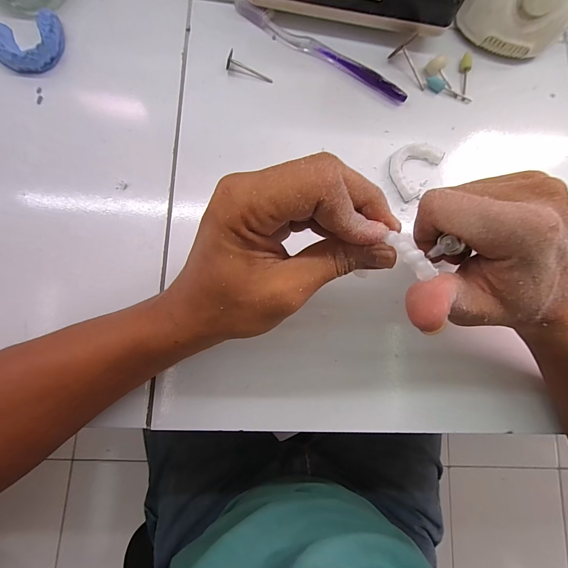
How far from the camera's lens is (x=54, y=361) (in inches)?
6.72

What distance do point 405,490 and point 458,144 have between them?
0.473m

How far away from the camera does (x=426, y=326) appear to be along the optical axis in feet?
0.469

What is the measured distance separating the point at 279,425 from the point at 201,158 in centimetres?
24.3

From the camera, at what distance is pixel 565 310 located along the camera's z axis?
0.185 meters

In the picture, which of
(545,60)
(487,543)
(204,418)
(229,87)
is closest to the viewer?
(204,418)

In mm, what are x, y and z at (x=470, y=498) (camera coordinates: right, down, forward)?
(597, 688, 987)

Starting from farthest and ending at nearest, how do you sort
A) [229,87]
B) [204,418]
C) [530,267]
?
[229,87] > [204,418] > [530,267]

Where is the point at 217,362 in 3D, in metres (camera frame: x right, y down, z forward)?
(-0.055, 0.064, 0.244)

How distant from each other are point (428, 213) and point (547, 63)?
31.6 cm

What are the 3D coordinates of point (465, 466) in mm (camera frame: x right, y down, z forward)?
(597, 602, 1012)

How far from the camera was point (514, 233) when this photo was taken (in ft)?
0.491

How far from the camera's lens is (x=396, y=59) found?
29.6 cm

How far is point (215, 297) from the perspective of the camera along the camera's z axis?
156 mm

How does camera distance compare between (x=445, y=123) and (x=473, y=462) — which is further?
(x=473, y=462)

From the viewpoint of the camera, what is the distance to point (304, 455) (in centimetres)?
46.4

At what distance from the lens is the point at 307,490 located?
1.260 ft

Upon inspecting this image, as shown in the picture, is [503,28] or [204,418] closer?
[204,418]

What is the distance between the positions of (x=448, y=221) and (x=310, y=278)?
0.267 ft

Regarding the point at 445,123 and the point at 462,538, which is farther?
the point at 462,538

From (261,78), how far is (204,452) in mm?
526

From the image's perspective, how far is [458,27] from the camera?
0.995ft

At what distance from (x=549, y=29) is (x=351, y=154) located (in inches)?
8.80
